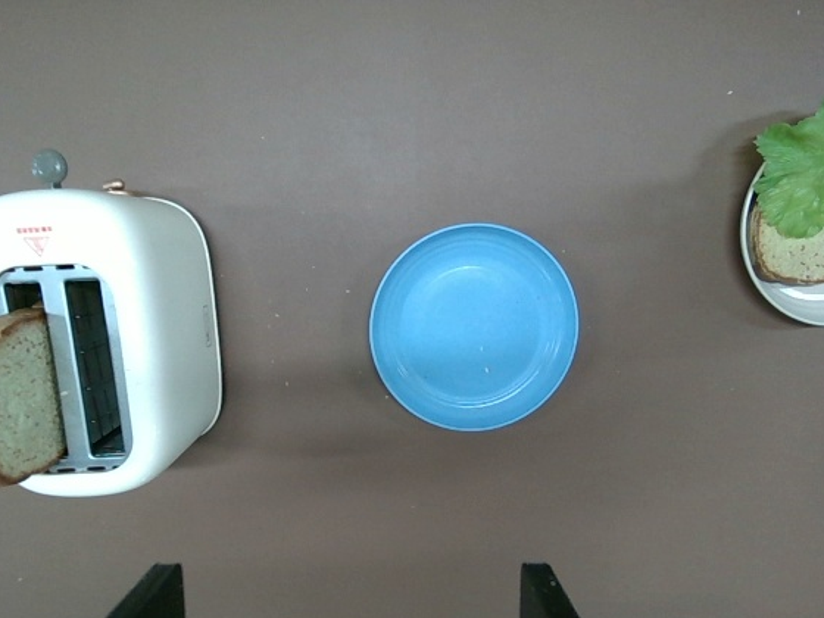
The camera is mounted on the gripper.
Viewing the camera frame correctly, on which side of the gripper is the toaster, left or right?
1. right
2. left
2
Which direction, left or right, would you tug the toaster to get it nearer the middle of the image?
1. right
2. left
1
